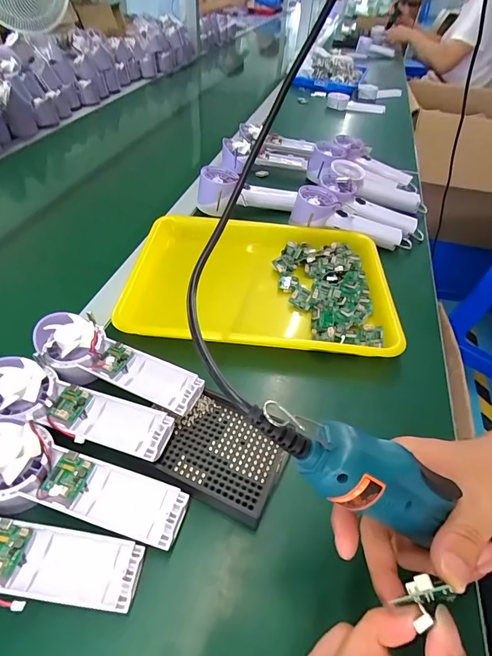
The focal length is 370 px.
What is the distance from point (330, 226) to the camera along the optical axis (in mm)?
571

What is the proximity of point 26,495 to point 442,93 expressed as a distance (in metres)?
1.718

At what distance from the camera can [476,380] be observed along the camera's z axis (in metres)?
1.258

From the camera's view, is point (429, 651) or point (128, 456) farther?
point (128, 456)

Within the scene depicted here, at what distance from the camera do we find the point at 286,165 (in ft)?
2.376

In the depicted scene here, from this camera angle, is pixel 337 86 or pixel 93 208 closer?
pixel 337 86

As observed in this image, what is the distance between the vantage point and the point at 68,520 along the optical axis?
27.0 centimetres

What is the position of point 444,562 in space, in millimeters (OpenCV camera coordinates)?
(99, 118, 184)

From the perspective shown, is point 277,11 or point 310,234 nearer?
point 310,234

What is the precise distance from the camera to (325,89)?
1.093m

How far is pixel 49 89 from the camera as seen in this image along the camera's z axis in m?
0.836

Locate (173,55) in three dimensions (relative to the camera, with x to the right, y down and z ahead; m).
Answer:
(-0.225, -0.847, 1.145)

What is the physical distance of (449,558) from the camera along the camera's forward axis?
7.33 inches

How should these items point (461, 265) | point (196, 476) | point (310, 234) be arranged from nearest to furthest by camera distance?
point (196, 476) < point (310, 234) < point (461, 265)

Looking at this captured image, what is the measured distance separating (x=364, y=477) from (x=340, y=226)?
1.521ft

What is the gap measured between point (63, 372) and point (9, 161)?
635mm

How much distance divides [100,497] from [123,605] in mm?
76

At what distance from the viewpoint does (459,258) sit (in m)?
1.448

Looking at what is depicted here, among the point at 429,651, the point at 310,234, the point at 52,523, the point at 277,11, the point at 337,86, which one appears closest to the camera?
the point at 429,651

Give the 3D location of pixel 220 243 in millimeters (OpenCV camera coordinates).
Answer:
(-37, -126, 545)

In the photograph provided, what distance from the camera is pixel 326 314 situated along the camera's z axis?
0.448m

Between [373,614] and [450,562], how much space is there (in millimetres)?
47

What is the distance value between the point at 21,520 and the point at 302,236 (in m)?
0.472
